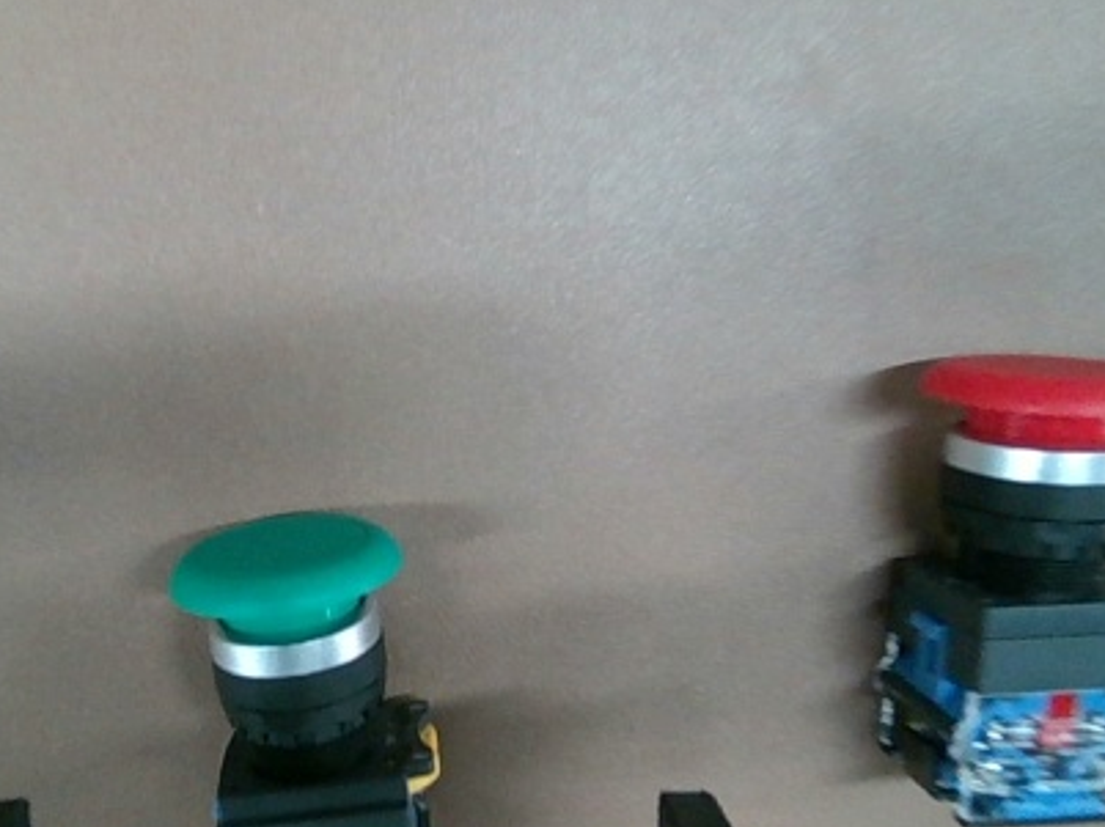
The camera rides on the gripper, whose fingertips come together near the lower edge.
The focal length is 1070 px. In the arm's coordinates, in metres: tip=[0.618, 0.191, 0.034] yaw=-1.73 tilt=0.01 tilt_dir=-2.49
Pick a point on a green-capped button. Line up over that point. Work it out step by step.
Green-capped button: pixel (284, 575)
Spot straight below the gripper: (349, 783)
Offset right in the image ≈ -0.010 m
Offset up in the image ≈ 0.035 m
Image right, in the arm's axes = (cos(yaw), sin(yaw)) = (cos(-1.73), sin(-1.73)) = (-0.159, -0.987)
Image up, in the arm's axes = (-sin(yaw), cos(yaw)) = (0.987, -0.159)
Move = offset right · image right + offset up · image up = -0.010 · (-0.159, -0.987) + 0.035 · (0.987, -0.159) = (0.036, 0.004) m
Goal = tip + move = (0.618, 0.191) + (0.036, 0.004) = (0.654, 0.195) m
Length of the move = √(0.036² + 0.004²) = 0.036 m
Lined up already (within 0.02 m)? 0.036 ≥ 0.02, so no
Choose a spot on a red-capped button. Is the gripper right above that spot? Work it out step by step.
Red-capped button: pixel (1048, 402)
Spot straight below the gripper: (349, 783)
Offset right in the image ≈ 0.111 m
Offset up in the image ≈ 0.062 m
Image right, in the arm's axes = (cos(yaw), sin(yaw)) = (cos(-1.73), sin(-1.73)) = (-0.159, -0.987)
Image up, in the arm's axes = (-sin(yaw), cos(yaw)) = (0.987, -0.159)
Move = offset right · image right + offset up · image up = 0.111 · (-0.159, -0.987) + 0.062 · (0.987, -0.159) = (0.044, -0.119) m
Goal = tip + move = (0.618, 0.191) + (0.044, -0.119) = (0.662, 0.072) m
Length of the move = √(0.044² + (-0.119)²) = 0.127 m
Lined up (within 0.02 m)? 0.127 ≥ 0.02, so no
